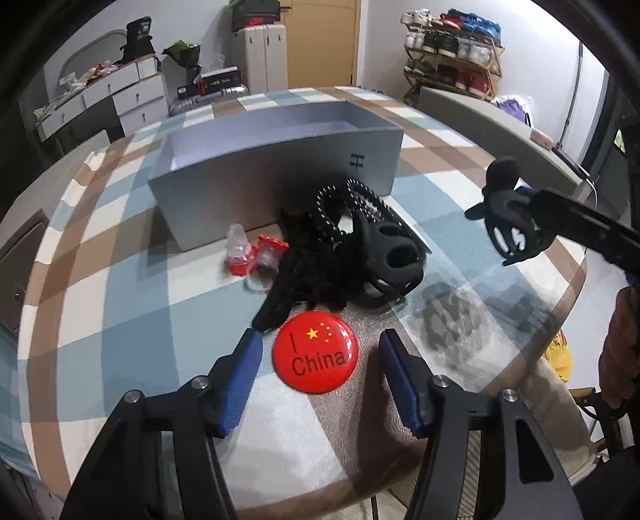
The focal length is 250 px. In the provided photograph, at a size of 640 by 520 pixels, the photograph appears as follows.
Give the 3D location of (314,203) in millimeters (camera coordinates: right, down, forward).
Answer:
(-4, -46, 157)

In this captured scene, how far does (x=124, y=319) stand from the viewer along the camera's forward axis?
5.00 inches

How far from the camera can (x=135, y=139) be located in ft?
1.155

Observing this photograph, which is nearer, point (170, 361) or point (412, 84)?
point (170, 361)

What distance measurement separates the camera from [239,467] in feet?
0.276

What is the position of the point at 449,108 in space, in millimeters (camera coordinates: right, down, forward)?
(287, -366, 400)

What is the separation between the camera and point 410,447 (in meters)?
0.091

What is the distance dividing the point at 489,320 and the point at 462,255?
0.056 meters

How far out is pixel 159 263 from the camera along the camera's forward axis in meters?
0.156

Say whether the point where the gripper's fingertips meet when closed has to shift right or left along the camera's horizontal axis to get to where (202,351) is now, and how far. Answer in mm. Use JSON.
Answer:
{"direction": "left", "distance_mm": 65}

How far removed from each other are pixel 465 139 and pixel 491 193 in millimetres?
355

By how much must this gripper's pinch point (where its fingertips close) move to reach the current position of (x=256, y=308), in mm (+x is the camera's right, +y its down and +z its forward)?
(-36, -15, 7)

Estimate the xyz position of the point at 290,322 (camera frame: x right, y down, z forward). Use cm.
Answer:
(-1.5, 2.5, 12.3)

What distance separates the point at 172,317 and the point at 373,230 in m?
0.132

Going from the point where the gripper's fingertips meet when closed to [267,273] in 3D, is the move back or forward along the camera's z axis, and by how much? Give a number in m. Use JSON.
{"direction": "forward", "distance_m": 0.022}

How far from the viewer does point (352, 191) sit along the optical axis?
155mm

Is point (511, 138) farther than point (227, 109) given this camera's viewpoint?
No

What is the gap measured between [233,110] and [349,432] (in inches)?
20.91

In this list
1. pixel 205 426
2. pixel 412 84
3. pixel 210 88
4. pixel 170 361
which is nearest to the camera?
pixel 205 426

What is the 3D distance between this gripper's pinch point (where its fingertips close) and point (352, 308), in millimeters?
25

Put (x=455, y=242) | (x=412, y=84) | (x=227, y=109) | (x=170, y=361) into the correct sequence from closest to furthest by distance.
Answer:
(x=170, y=361) < (x=455, y=242) < (x=227, y=109) < (x=412, y=84)

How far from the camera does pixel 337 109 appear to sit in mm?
214

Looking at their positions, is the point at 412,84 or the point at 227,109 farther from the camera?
the point at 412,84

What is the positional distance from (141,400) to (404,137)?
15.09 inches

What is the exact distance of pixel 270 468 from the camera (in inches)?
3.36

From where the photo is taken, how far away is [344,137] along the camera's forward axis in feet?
0.480

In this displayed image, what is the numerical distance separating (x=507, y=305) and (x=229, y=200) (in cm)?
20.7
